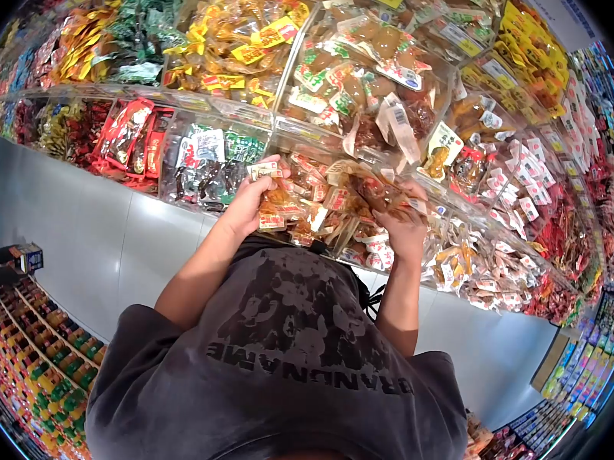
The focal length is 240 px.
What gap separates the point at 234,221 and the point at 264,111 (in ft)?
0.664

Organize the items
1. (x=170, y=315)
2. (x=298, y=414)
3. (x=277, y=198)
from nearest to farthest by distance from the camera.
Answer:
(x=298, y=414), (x=170, y=315), (x=277, y=198)

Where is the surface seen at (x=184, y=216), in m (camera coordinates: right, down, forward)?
(-1.270, -0.145, 2.198)

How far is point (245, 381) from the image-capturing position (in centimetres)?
17.1

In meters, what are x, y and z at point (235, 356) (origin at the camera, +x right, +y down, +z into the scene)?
(-0.067, 0.121, 0.193)

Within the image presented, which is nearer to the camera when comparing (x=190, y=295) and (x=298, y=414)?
(x=298, y=414)

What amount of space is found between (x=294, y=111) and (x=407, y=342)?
1.562ft

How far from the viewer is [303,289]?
35.1 centimetres

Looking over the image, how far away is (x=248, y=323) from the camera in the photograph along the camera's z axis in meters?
0.252

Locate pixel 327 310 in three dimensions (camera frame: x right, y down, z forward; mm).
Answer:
(28, 109, 307)

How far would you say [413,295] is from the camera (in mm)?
376

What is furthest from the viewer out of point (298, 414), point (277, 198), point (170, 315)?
point (277, 198)

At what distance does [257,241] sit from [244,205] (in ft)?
0.588

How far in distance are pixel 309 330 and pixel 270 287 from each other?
93 mm

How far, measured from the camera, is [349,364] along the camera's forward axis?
22.4 centimetres

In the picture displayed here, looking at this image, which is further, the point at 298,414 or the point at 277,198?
the point at 277,198

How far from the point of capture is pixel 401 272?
0.373 m

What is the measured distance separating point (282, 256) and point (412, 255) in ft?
0.752

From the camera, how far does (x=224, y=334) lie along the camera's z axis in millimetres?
221

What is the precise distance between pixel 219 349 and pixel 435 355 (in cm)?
34.4

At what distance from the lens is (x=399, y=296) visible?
1.237 feet

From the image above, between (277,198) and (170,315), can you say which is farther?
(277,198)

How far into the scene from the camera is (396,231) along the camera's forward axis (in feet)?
1.129
